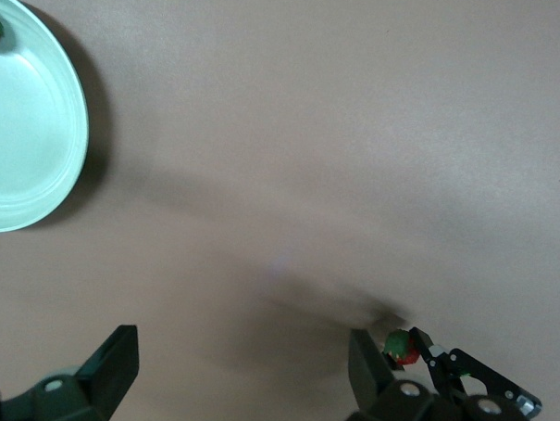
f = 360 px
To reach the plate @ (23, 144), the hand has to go left.
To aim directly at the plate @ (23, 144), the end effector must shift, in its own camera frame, up.
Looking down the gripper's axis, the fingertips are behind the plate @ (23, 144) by 15 cm.
